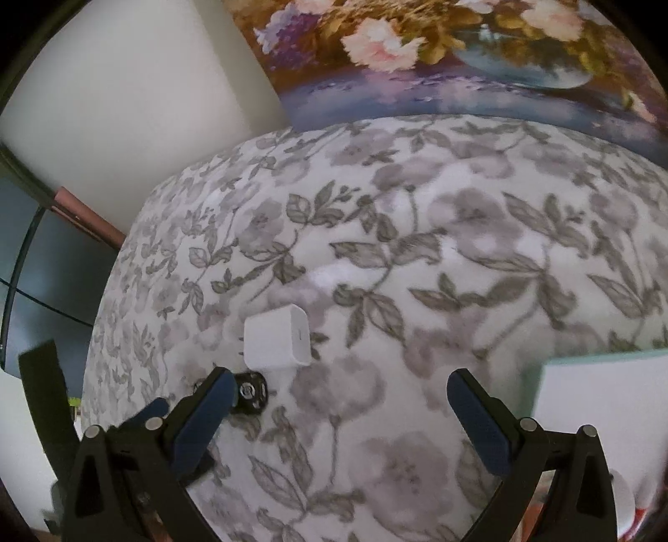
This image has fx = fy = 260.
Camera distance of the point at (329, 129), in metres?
0.284
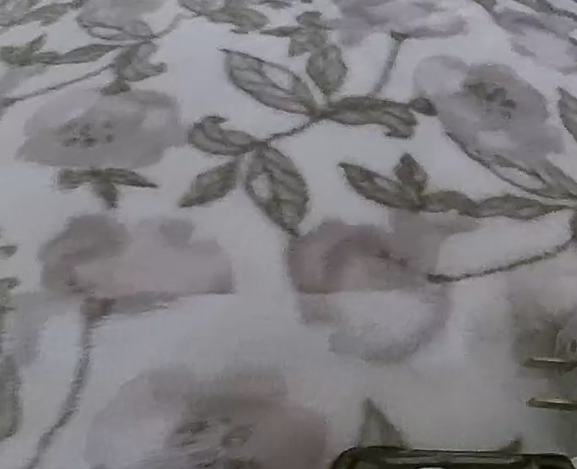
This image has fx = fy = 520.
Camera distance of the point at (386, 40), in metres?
0.241
